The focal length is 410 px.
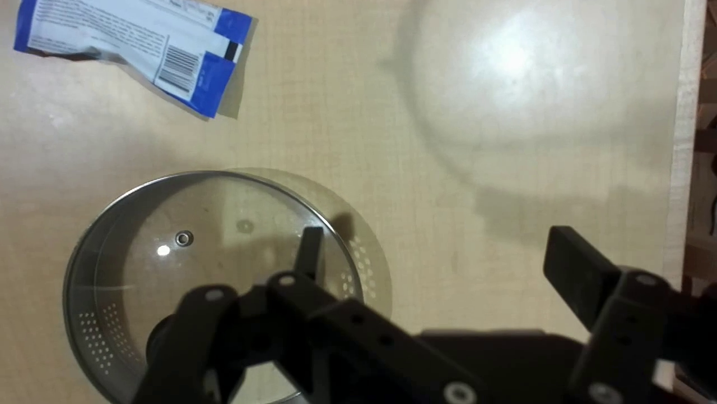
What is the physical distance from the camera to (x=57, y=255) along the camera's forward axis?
30.7cm

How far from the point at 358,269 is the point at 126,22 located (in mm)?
229

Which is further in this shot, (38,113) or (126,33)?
(38,113)

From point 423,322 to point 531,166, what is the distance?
0.149 meters

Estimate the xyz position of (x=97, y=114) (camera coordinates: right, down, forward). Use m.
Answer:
(-0.185, -0.062, 0.288)

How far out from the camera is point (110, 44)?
10.00 inches

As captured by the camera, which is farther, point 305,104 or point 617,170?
point 617,170

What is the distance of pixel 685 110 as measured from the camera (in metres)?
0.310

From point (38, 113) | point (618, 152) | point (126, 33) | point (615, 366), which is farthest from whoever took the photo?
point (618, 152)

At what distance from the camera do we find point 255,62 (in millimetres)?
287

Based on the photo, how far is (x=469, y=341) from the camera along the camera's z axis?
0.310ft

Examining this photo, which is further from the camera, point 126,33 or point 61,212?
point 61,212

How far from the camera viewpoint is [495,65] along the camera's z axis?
296mm

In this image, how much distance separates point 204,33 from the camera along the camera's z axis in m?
0.269

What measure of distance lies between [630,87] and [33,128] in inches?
16.95

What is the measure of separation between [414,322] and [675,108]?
0.257m

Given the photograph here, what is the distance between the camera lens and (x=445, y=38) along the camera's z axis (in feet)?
0.952

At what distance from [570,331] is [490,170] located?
155mm

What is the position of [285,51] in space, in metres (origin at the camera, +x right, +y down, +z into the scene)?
(-0.052, -0.105, 0.286)

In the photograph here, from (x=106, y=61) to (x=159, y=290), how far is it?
0.553ft

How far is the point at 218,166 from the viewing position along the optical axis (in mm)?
300

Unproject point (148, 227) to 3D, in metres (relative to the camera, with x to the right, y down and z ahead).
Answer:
(-0.158, 0.018, 0.305)

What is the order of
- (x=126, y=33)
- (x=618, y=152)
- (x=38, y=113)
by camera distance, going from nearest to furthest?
(x=126, y=33)
(x=38, y=113)
(x=618, y=152)
